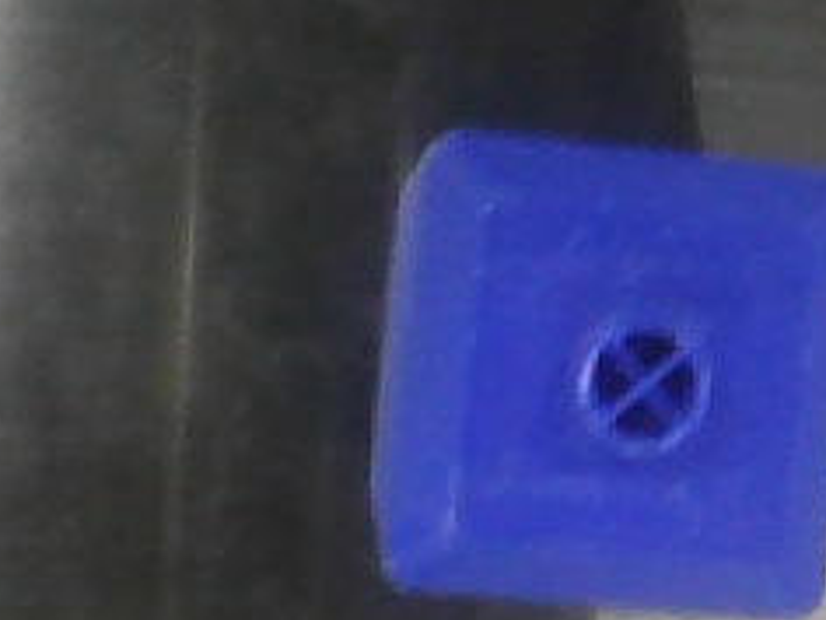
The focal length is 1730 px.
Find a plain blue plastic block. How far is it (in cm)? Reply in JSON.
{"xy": [621, 345], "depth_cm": 16.6}
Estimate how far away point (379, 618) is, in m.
0.23
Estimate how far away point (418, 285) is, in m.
0.19
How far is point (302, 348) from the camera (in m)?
0.23
